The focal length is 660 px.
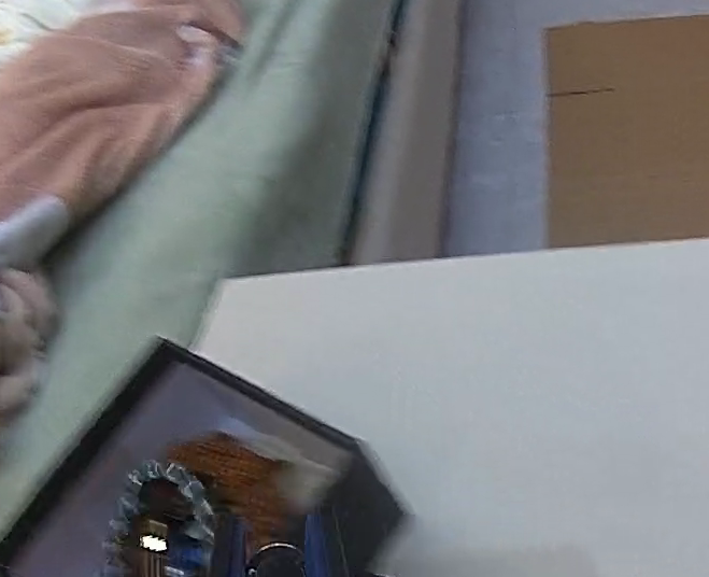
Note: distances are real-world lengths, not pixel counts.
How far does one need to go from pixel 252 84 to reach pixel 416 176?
10.84 inches

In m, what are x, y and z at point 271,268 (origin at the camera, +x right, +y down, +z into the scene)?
(-0.053, -0.013, 0.427)

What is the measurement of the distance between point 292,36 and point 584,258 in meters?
0.388

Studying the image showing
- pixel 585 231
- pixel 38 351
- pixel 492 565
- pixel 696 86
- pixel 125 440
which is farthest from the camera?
pixel 696 86

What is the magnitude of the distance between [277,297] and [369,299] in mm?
52

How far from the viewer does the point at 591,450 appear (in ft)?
0.736

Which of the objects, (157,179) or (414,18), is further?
(414,18)

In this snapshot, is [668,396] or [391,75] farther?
[391,75]

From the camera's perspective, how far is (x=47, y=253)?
46.1cm

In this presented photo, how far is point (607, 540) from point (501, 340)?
0.313 feet

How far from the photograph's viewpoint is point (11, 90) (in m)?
0.496

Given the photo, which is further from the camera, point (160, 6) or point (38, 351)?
point (160, 6)

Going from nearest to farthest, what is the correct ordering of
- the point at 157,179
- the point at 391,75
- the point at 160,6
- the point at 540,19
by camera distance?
the point at 157,179 < the point at 160,6 < the point at 391,75 < the point at 540,19

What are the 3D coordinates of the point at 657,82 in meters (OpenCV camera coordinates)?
(0.525, -0.359, 1.015)

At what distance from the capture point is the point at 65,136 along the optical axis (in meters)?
0.478

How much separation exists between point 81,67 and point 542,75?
0.873 meters

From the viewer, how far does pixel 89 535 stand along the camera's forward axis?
23.9 cm

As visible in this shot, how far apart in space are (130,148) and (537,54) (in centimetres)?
94.6

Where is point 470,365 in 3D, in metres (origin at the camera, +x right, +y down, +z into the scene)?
(0.048, 0.031, 0.267)

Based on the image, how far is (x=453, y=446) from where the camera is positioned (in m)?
0.247

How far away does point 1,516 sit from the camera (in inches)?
12.04

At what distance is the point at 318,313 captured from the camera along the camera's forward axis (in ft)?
1.039

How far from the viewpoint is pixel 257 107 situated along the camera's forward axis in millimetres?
502
